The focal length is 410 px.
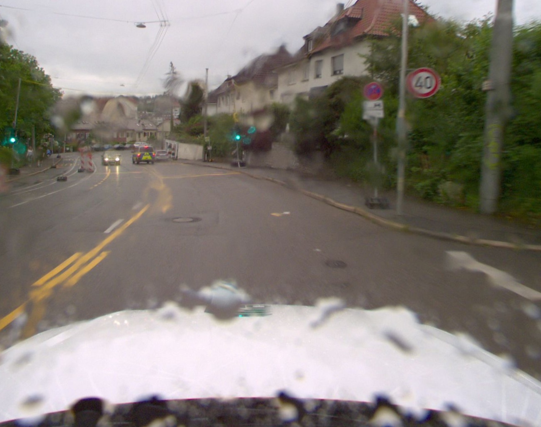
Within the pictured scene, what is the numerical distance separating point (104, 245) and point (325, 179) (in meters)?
12.4

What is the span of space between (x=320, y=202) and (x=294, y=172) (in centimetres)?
1187

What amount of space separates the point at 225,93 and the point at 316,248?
56442 mm

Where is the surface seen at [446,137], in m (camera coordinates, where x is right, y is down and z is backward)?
(5.38, -2.39, -12.99)

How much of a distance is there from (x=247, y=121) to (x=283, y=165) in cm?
1511

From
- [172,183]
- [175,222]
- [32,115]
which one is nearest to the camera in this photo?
[175,222]

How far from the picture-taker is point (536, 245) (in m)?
6.26

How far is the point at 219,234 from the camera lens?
293 inches

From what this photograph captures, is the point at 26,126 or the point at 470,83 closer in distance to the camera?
the point at 470,83

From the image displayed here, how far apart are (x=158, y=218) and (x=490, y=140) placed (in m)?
7.20

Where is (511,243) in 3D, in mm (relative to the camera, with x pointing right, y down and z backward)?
(3395, 382, -6321)

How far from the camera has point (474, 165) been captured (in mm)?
9557

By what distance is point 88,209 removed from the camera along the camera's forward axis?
417 inches

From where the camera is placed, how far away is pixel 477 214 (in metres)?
8.70

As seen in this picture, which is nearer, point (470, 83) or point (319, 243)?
point (319, 243)

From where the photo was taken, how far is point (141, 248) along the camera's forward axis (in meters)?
6.45

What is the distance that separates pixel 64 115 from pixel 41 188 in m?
40.3

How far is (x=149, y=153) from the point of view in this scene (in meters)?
41.4

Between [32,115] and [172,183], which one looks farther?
[32,115]

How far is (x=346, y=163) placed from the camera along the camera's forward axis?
17122 millimetres

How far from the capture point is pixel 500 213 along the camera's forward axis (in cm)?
868

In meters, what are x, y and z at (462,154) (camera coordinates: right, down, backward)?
(4.35, -1.38, -9.73)

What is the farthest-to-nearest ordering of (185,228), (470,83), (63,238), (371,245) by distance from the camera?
1. (470,83)
2. (185,228)
3. (63,238)
4. (371,245)
